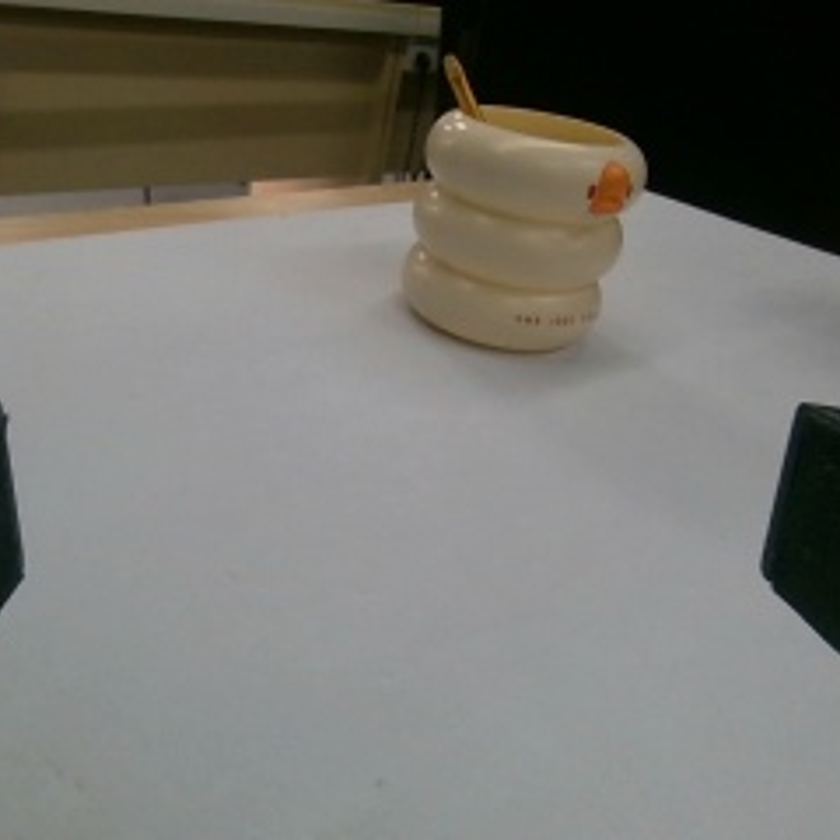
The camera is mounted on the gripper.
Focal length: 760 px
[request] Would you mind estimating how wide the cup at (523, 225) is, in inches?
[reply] I'd say 3.8 in.
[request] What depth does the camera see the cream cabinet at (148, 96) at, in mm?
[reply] Maybe 1587 mm.
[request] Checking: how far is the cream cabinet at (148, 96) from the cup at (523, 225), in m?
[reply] It's about 1.449 m.
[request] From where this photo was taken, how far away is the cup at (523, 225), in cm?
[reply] Close to 33.9 cm.
